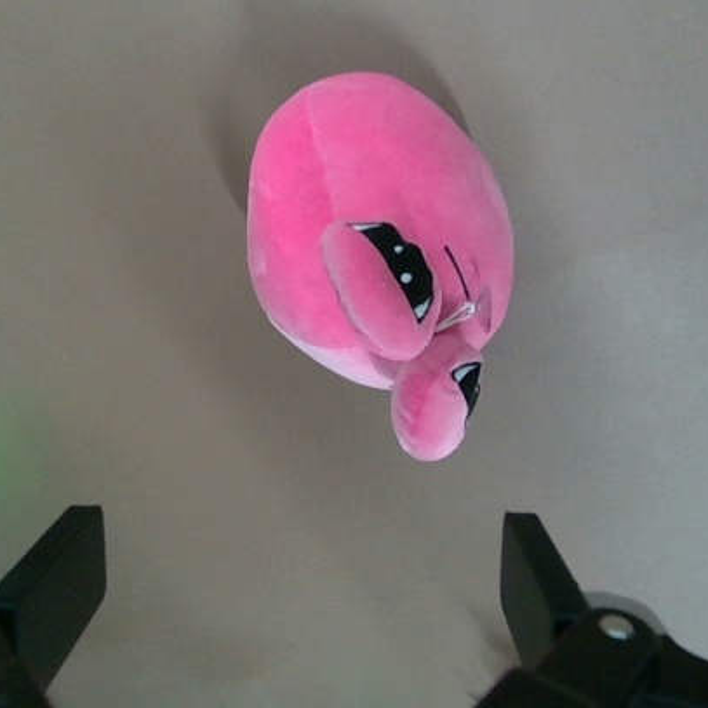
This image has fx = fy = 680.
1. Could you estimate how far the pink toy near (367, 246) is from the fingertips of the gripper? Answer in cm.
Something like 14.4 cm.
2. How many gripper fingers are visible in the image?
Two gripper fingers.
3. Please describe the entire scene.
A rounded pink plush toy with protruding eyes rests on a plain greyish-beige surface and casts a soft shadow. The black fingers of a gripper are visible in the lower left and lower right corners. No other objects are apparent on the surface.
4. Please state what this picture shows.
The picture shows a pink plush toy lying on a plain, light-coloured surface, with two dark gripper fingers at the lower edge.
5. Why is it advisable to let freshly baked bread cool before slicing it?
Cooling allows the crumb to set, so that the bread slices cleanly without becoming gummy.
